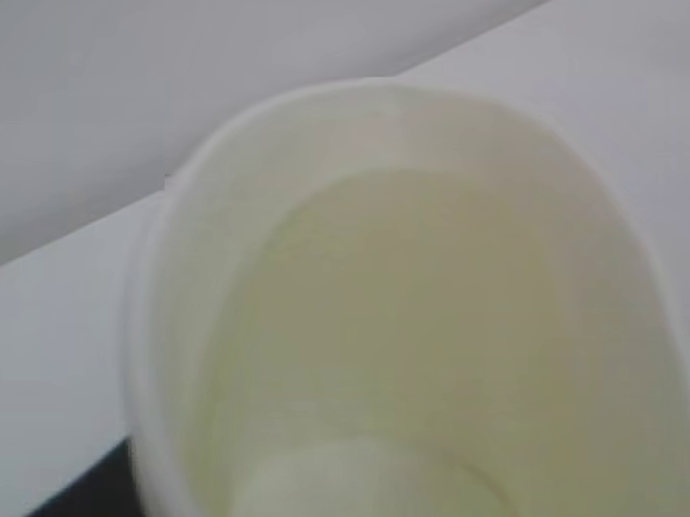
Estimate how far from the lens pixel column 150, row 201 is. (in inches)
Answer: Its depth is about 13.6 in.
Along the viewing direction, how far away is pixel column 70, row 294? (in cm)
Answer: I'd say 30.5 cm.
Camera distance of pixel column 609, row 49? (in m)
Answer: Depth: 0.418 m.
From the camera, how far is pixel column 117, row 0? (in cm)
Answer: Roughly 29.2 cm.
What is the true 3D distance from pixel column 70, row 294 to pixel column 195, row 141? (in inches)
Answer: Looks like 3.8 in.
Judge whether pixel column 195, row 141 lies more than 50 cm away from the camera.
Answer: no
